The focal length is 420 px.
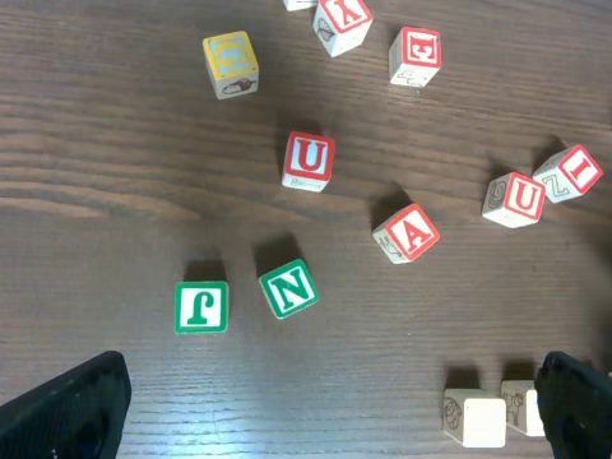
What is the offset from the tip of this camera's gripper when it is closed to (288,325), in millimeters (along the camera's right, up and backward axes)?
(-16, -33, -193)

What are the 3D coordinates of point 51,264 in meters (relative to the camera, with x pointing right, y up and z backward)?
(-0.163, -0.023, -0.274)

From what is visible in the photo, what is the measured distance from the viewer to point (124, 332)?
27.3 cm

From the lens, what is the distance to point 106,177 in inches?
11.27

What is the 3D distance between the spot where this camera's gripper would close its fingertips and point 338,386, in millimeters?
206

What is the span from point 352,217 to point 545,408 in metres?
0.222

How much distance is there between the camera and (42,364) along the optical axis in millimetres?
265

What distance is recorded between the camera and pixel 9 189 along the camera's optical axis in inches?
10.91

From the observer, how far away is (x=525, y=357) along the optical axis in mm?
308

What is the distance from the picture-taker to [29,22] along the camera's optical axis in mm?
295

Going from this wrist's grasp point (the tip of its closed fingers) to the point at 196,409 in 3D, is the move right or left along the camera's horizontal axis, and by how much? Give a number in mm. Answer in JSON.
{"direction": "left", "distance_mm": 75}

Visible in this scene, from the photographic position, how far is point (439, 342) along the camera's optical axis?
0.300 metres

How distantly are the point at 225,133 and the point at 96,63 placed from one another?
0.331 feet

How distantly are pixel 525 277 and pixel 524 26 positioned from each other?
221 millimetres

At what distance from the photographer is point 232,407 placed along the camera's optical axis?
0.275 metres

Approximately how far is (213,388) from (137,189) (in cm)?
14.3

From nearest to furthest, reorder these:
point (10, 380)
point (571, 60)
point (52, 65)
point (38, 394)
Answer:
point (38, 394) < point (10, 380) < point (52, 65) < point (571, 60)

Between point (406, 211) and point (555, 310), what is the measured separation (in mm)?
156

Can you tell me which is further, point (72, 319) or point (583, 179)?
point (583, 179)

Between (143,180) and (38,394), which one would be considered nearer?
(38,394)

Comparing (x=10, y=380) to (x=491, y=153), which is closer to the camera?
(x=10, y=380)

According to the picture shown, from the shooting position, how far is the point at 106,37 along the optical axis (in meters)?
0.300

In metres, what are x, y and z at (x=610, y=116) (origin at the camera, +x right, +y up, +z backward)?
(0.271, 0.101, -0.350)

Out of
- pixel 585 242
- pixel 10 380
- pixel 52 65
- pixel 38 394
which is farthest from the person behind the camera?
pixel 585 242

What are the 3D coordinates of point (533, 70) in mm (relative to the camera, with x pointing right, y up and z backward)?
(198, 138, -346)

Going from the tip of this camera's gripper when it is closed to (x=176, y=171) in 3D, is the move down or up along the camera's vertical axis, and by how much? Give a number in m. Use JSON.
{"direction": "up", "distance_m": 0.074}

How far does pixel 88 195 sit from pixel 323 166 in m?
0.158
